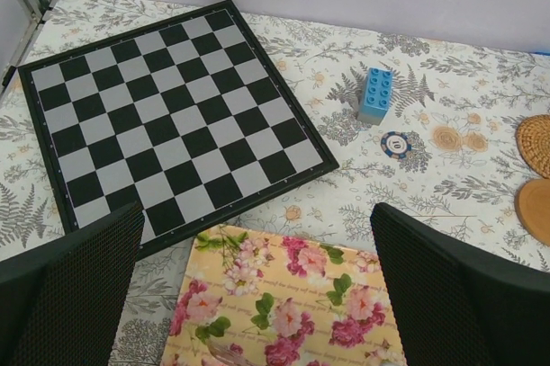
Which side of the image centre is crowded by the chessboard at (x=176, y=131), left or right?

left

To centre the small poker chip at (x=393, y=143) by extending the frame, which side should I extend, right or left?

right

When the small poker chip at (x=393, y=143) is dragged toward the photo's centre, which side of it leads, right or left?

left

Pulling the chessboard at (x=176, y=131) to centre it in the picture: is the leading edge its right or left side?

right

